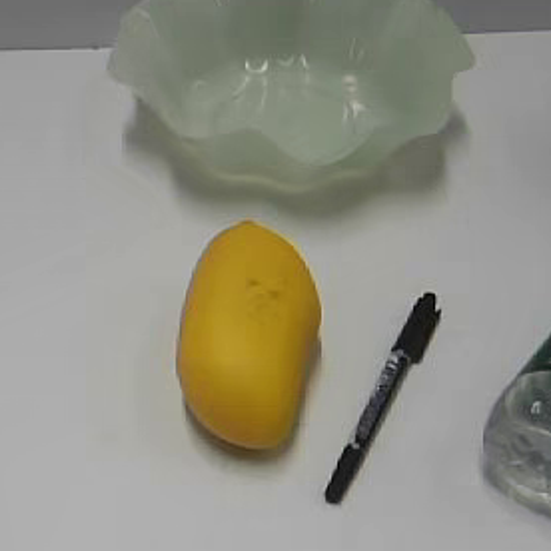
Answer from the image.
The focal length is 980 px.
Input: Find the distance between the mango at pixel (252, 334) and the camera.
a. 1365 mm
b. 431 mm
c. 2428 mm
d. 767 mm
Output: b
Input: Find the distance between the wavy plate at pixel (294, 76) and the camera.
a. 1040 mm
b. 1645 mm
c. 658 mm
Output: c
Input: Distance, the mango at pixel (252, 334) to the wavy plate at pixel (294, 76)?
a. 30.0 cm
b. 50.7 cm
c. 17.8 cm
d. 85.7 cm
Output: a
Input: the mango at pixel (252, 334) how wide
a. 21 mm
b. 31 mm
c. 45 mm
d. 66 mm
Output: d
